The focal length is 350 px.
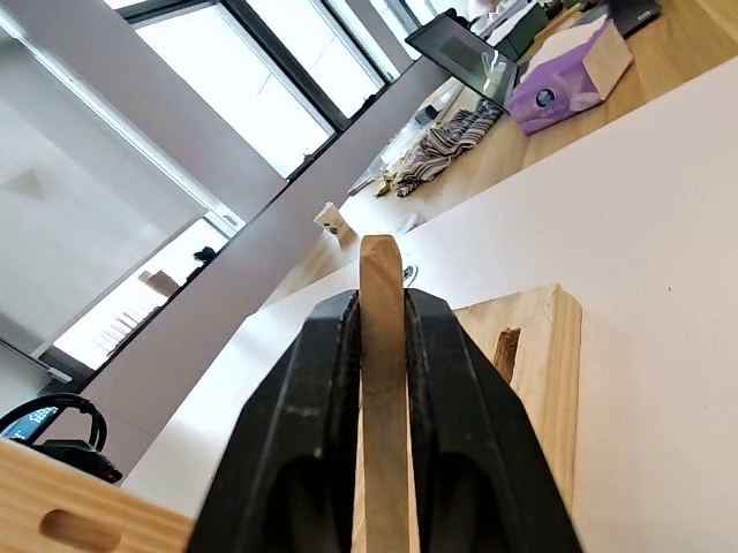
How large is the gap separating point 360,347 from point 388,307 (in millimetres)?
13

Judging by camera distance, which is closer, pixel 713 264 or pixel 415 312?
pixel 415 312

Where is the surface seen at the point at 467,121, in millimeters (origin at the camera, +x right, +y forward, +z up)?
(186, 737, 345)

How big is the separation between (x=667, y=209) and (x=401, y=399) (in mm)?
231

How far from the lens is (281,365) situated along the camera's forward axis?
67 millimetres

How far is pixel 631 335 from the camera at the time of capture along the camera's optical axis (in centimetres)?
17.8

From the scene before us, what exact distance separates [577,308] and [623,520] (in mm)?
110

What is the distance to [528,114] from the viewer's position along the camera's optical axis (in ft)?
1.579

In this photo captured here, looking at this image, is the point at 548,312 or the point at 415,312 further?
the point at 548,312

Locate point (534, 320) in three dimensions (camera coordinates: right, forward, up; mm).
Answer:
(89, 199, -20)

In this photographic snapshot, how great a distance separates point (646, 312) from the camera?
0.595 feet

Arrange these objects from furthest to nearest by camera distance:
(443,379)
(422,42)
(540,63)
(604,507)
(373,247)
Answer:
(422,42) > (540,63) > (604,507) > (373,247) > (443,379)

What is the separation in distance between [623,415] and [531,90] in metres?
0.437

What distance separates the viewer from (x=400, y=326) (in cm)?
9.2

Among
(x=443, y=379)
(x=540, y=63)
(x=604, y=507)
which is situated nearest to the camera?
(x=443, y=379)

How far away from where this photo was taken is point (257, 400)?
63 mm

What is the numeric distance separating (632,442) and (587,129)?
38.0 centimetres

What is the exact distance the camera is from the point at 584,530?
0.136m

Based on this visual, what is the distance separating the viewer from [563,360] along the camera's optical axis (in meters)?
0.181

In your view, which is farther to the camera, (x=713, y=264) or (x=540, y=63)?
(x=540, y=63)

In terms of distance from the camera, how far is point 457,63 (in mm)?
692

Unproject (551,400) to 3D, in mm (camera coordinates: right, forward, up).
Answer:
(81, 165, -54)

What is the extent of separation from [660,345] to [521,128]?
17.21 inches
